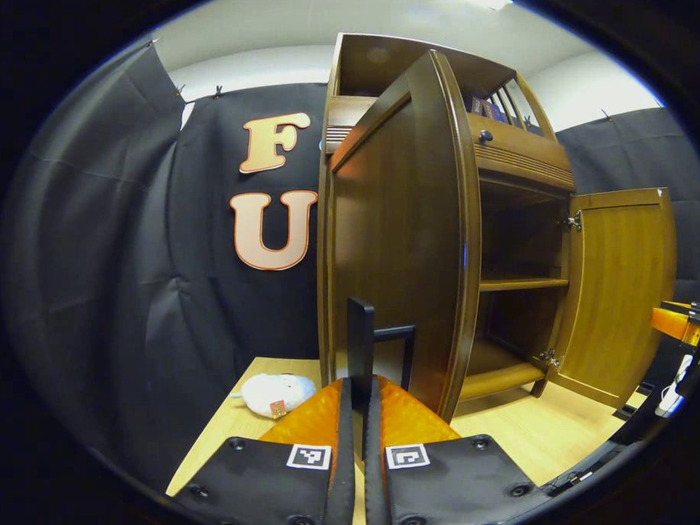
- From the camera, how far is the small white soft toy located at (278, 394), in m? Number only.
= 0.492
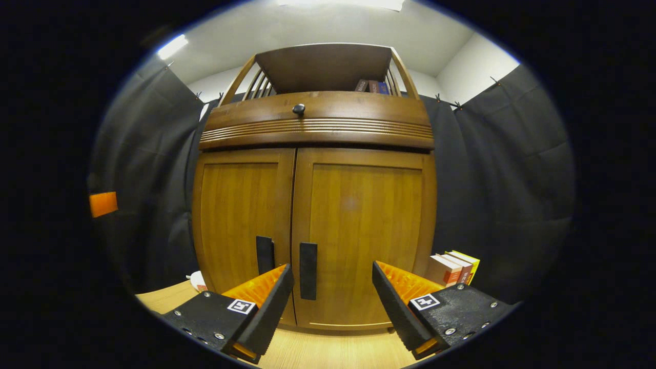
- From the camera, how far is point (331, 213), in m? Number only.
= 0.314
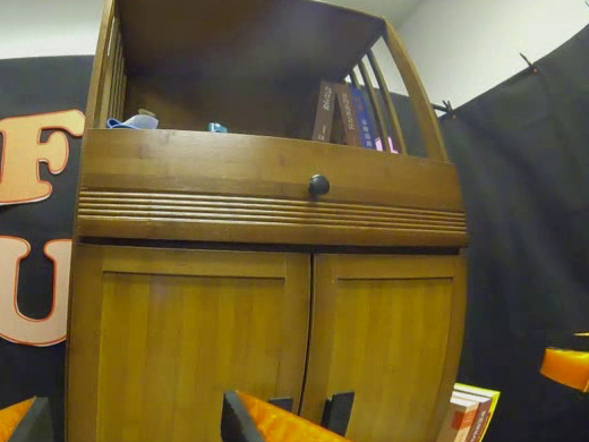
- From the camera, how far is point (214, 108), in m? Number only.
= 0.934
